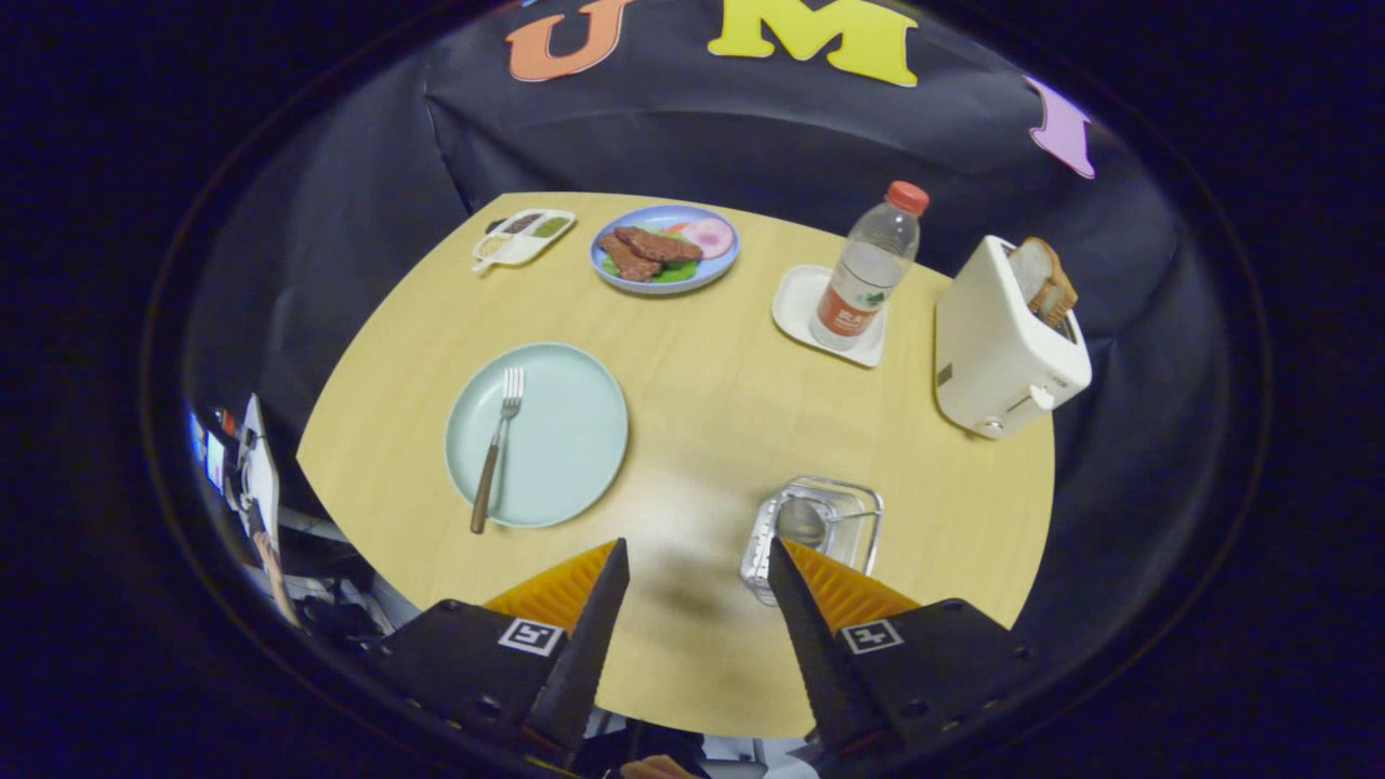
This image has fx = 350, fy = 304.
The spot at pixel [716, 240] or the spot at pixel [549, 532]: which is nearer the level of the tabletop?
spot at pixel [549, 532]
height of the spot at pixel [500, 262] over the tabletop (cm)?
1.5
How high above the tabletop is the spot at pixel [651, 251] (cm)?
3.7
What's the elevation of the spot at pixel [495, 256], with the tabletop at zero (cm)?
1.7
